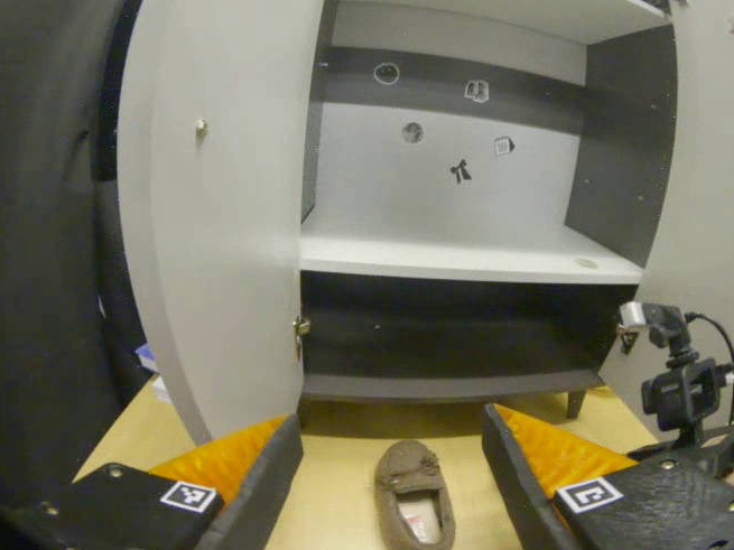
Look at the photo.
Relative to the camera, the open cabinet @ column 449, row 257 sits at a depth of 42.9cm.
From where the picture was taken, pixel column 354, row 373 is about 48.7cm away.
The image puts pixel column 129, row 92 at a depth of 8.4cm.
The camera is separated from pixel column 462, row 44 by 49.7cm.
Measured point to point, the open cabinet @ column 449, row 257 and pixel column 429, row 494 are 35.5cm apart.
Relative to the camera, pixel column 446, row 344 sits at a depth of 56.3cm.
